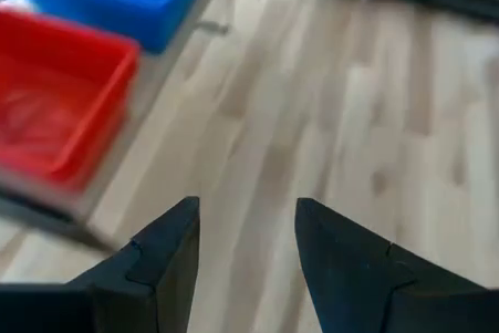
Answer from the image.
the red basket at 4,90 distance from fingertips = 29.7 cm
